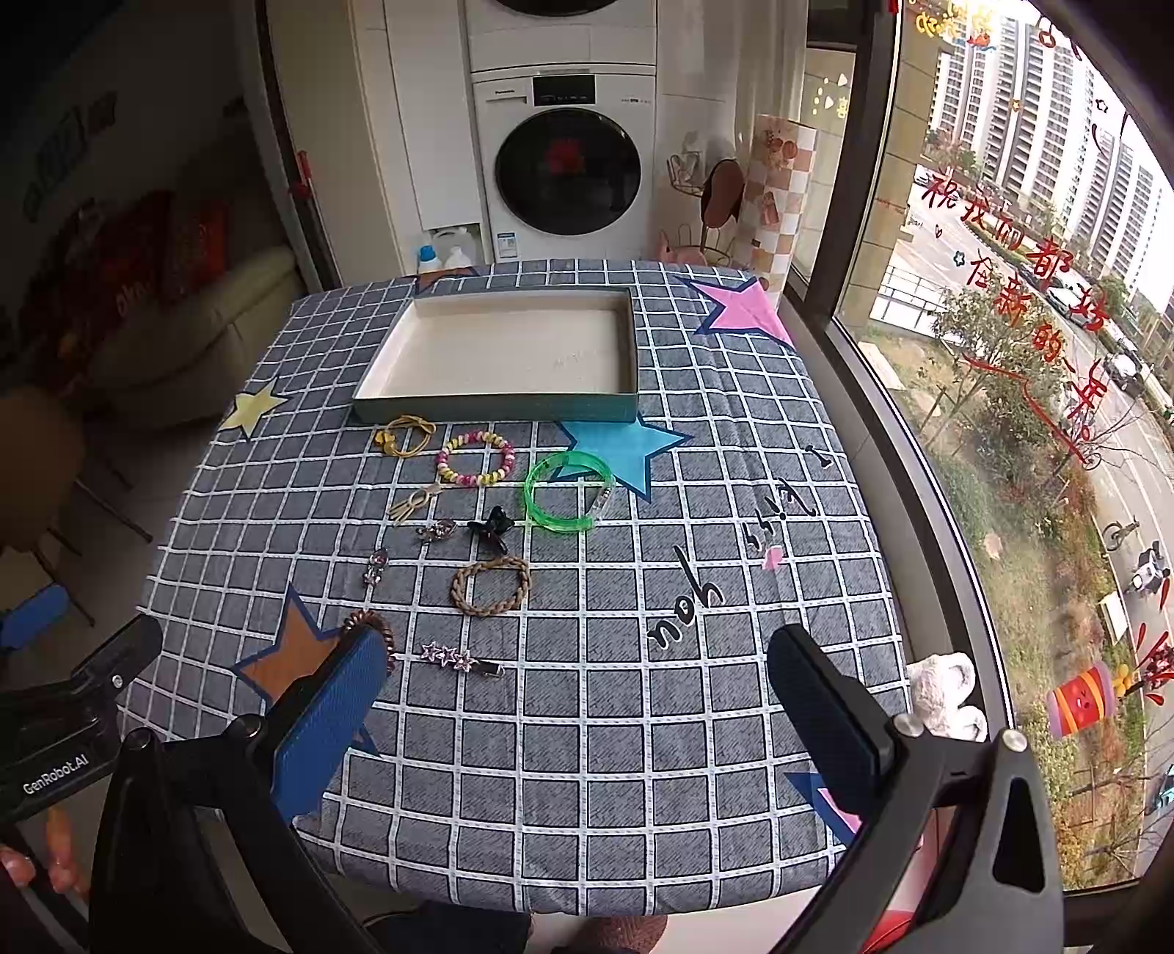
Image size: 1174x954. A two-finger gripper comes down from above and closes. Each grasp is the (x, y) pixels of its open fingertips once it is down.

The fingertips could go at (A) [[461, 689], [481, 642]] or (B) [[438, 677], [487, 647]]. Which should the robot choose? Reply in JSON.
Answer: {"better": "A", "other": "slips"}

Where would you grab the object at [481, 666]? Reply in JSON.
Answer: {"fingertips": [[453, 689], [473, 636]]}

